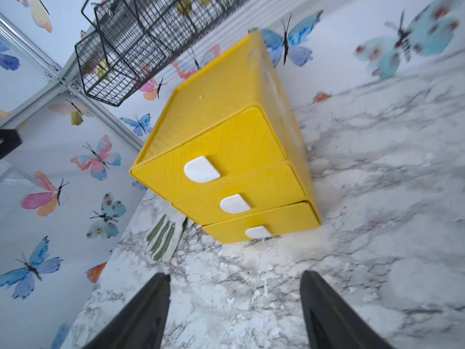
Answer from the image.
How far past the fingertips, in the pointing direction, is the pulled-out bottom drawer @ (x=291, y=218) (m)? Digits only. 0.17
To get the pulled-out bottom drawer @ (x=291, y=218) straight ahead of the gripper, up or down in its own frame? down
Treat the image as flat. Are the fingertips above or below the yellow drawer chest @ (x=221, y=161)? below
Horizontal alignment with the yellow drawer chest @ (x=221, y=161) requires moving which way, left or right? left
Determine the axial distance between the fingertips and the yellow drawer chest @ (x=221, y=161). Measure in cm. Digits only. 14
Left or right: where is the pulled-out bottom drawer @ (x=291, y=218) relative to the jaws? right
